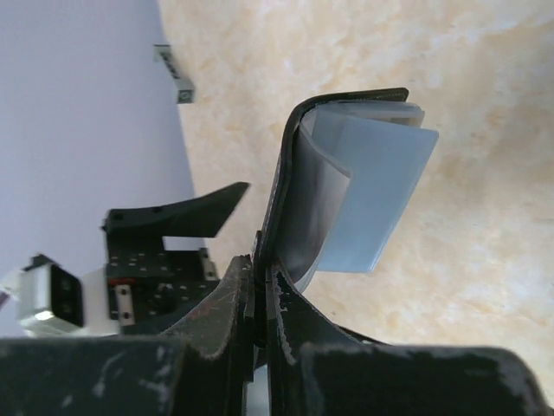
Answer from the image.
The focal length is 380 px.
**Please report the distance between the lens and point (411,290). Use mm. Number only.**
348

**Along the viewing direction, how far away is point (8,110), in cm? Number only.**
61.9

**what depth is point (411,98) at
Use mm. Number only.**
306

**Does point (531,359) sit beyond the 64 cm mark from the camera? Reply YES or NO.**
NO

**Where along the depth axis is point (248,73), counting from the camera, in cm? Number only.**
49.8

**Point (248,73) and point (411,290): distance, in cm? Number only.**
33.9

